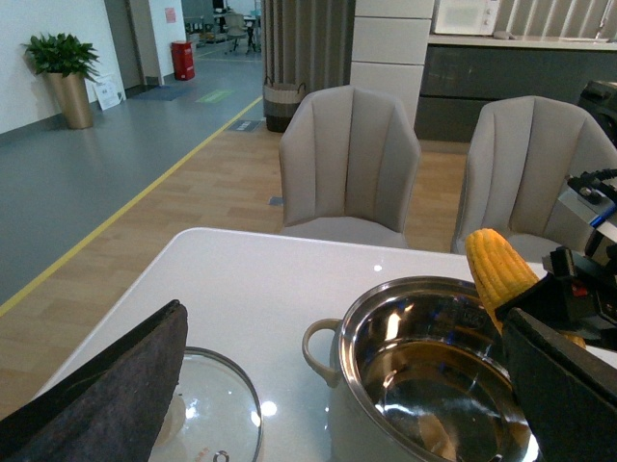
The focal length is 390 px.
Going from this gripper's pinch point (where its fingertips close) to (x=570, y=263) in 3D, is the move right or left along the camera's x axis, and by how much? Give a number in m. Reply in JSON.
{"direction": "right", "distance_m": 0.176}

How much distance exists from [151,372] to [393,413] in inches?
15.67

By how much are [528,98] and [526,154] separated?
18.2 centimetres

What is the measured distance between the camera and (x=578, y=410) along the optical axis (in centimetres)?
7.5

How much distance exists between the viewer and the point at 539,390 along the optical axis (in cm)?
8.6

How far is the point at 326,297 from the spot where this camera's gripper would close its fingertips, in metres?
0.57

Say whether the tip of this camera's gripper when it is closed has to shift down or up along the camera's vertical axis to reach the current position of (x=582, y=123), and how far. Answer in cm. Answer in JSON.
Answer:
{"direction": "up", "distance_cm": 37.8}

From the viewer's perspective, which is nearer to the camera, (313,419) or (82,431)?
(82,431)

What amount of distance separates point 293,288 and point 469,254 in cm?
36.8

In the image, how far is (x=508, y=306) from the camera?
303 millimetres

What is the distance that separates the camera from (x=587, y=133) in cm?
119.4

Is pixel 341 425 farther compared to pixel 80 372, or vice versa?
pixel 341 425

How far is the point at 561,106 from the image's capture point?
4.016ft

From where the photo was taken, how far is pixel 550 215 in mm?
1325

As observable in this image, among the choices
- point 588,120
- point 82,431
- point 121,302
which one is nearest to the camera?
point 82,431

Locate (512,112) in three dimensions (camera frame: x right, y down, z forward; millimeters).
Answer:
(660, -401, 1230)

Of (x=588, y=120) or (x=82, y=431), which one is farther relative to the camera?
(x=588, y=120)

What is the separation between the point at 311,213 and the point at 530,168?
0.77 metres

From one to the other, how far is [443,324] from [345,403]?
177 millimetres

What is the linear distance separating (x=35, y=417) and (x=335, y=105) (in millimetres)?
1394

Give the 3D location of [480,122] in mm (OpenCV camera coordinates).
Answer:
(566, -373, 1252)

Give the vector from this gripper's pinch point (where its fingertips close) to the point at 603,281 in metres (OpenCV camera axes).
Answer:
(0.201, 0.011, 0.169)

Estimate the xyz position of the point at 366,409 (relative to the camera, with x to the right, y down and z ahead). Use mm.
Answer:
(50, 145, 320)

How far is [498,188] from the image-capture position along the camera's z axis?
1297mm

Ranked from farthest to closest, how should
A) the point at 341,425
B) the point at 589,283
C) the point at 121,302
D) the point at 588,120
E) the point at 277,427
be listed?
1. the point at 588,120
2. the point at 121,302
3. the point at 277,427
4. the point at 341,425
5. the point at 589,283

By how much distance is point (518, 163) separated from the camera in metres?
1.26

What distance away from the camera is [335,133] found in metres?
1.38
